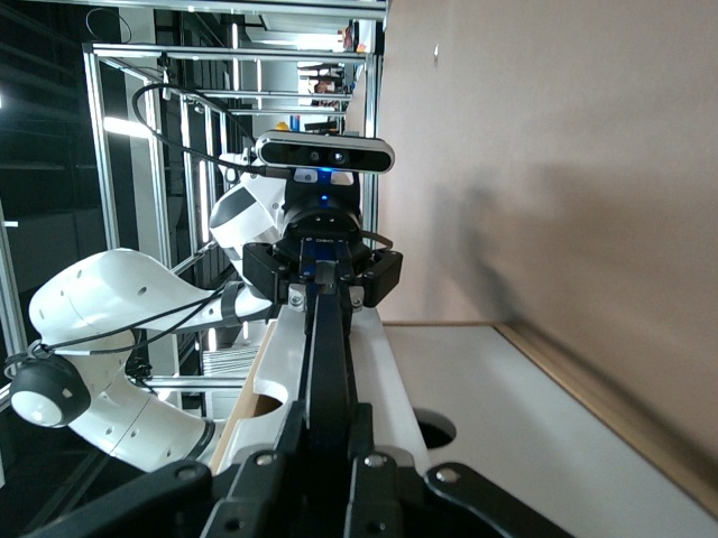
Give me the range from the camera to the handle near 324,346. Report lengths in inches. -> about 6.9 inches
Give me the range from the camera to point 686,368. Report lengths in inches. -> about 7.4 inches
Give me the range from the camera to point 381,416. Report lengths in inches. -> about 6.9 inches
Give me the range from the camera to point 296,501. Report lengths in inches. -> about 5.0 inches
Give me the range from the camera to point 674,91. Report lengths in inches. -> about 7.7 inches
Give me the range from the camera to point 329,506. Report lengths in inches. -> about 5.0 inches
